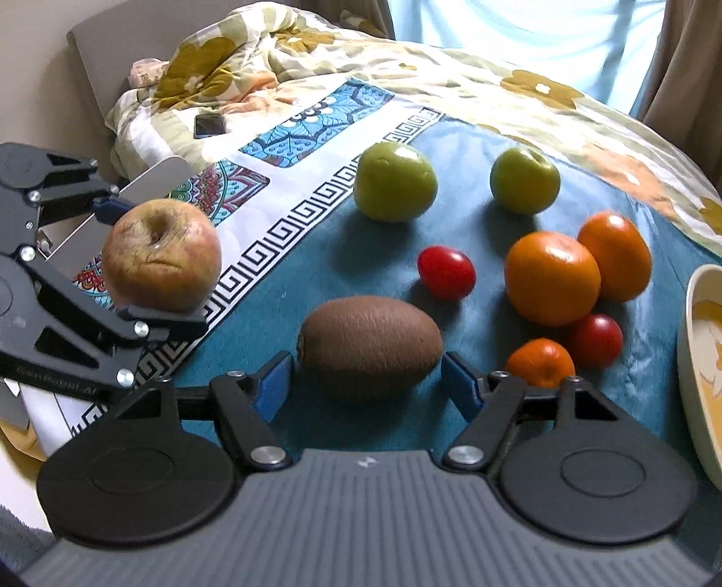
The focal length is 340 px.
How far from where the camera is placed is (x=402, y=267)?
0.204 meters

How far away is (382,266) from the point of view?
0.671 feet

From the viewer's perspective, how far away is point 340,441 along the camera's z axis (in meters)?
0.143

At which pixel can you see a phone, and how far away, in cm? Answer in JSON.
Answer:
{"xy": [210, 125], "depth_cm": 70.7}

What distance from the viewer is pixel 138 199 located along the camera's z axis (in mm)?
212

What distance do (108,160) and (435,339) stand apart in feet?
4.035

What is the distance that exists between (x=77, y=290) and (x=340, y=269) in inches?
5.73

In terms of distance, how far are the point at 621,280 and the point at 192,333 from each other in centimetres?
24.4

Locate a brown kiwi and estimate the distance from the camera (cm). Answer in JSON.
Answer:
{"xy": [370, 343], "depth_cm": 13.6}

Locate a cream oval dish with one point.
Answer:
(697,361)

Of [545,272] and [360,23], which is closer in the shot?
[545,272]

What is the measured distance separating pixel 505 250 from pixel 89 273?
305 millimetres

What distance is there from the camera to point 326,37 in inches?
39.37

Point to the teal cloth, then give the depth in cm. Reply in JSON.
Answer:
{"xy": [280, 316], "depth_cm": 18.3}

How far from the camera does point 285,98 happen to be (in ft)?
2.620

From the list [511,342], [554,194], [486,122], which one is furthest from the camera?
[486,122]

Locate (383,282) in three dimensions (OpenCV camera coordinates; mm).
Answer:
(11, 2, 198)

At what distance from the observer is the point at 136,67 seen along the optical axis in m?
0.718

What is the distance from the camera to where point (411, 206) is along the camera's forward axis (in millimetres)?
203

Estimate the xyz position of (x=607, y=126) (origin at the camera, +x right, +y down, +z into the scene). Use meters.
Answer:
(0.720, -0.453, 0.730)
